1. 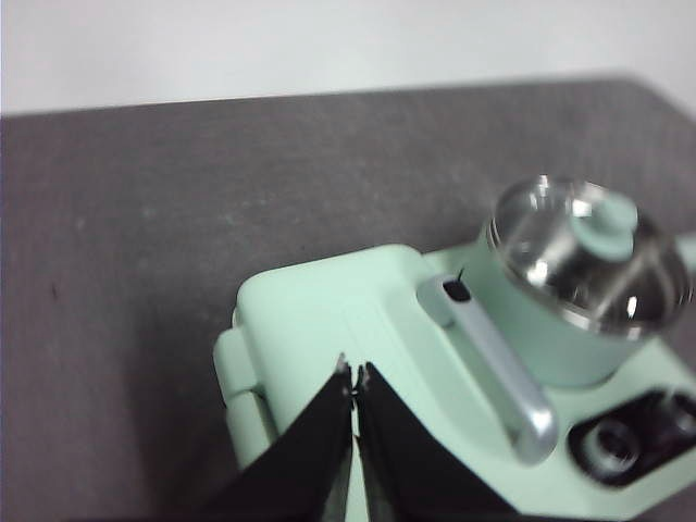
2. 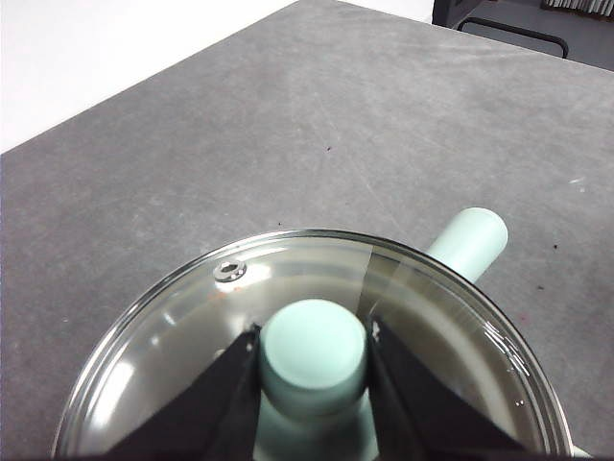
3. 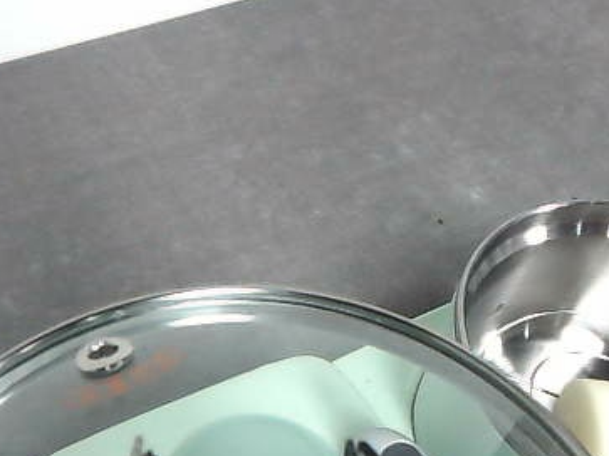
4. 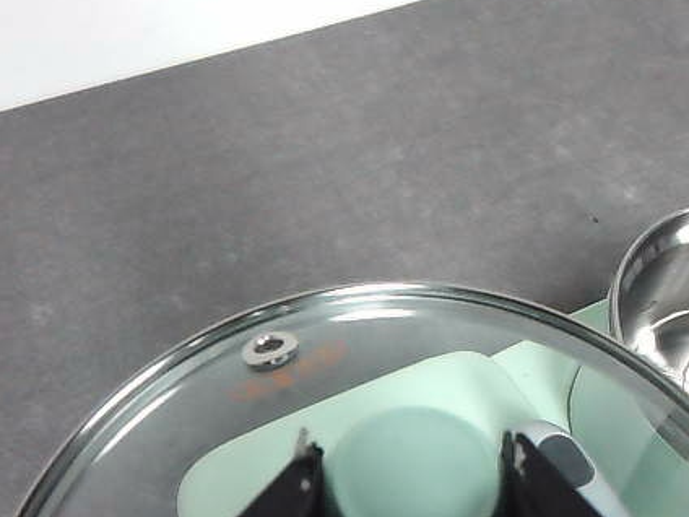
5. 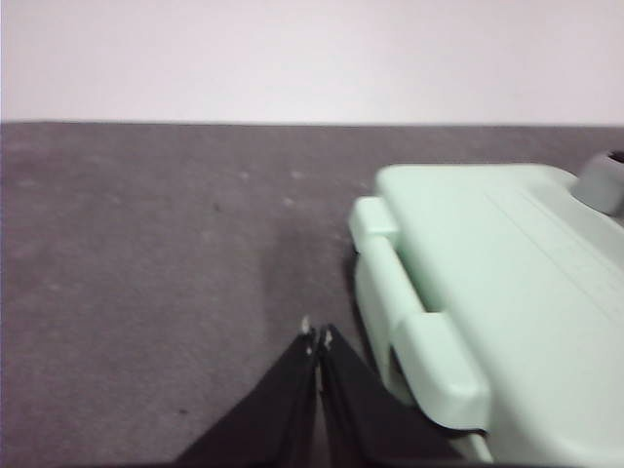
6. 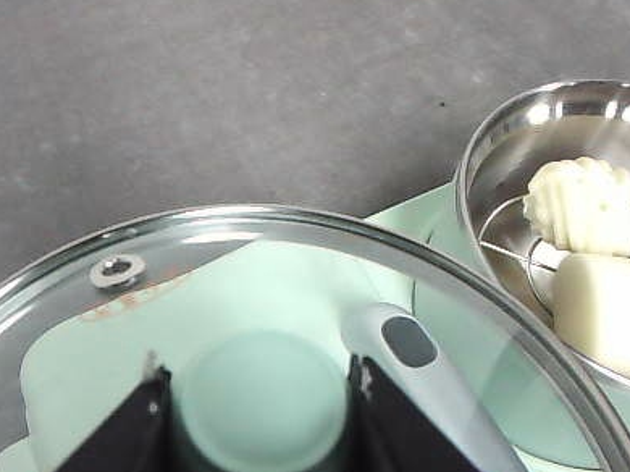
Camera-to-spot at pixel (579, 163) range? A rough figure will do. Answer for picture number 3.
Approximately 0.58 m.
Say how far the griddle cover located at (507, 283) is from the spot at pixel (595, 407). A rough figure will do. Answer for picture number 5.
Approximately 0.08 m.
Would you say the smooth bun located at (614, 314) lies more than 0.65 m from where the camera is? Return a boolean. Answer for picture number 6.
False
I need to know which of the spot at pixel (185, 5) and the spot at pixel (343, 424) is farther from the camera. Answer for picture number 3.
The spot at pixel (185, 5).
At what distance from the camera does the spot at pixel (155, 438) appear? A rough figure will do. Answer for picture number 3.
Approximately 0.17 m.
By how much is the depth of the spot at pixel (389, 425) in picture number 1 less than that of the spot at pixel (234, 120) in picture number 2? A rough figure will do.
0.42 m.
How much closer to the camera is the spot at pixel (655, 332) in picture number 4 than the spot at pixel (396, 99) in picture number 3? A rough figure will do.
0.25 m.
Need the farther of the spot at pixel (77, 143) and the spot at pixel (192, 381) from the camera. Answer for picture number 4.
The spot at pixel (77, 143).
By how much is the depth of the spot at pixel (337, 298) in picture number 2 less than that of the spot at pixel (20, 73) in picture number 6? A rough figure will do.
0.32 m.
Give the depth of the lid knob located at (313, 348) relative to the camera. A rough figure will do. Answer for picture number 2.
Approximately 0.10 m.
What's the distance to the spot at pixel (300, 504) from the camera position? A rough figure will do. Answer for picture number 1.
Approximately 0.07 m.
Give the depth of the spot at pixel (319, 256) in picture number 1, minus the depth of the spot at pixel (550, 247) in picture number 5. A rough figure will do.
0.26 m.
